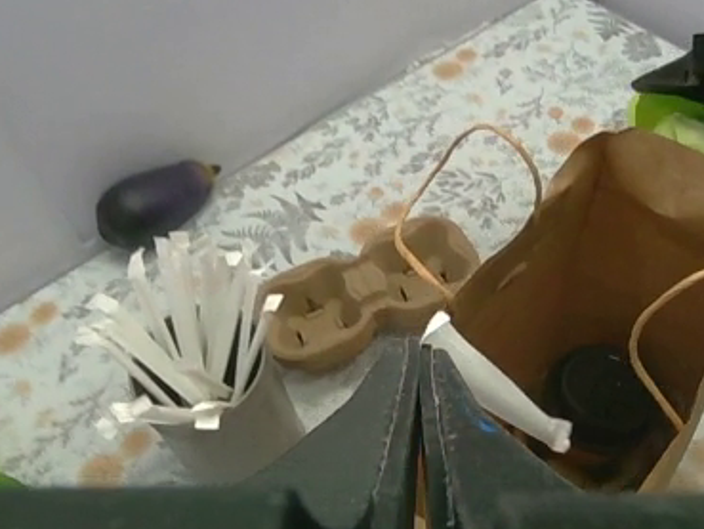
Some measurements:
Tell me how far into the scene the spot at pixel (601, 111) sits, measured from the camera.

35.5 inches.

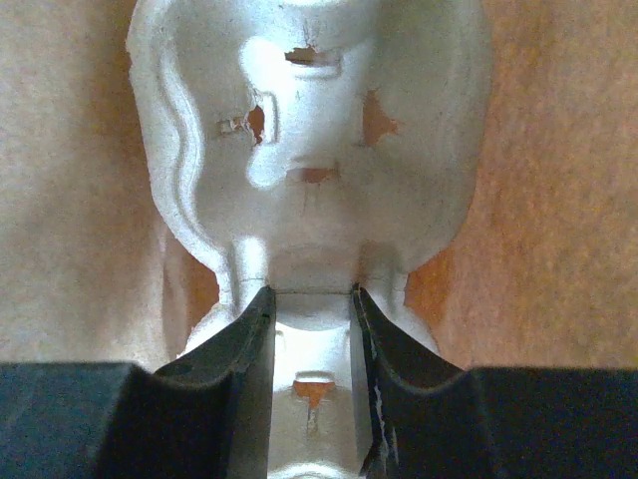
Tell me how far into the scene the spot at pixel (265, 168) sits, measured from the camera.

5.5 inches.

